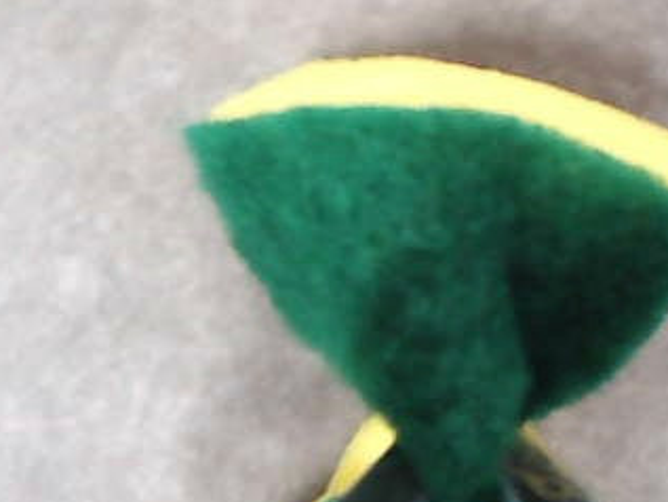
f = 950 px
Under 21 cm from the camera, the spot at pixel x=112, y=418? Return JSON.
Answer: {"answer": true}
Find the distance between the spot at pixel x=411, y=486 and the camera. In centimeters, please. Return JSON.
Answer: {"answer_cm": 10.8}
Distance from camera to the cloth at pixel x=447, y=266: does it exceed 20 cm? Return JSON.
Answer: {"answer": false}
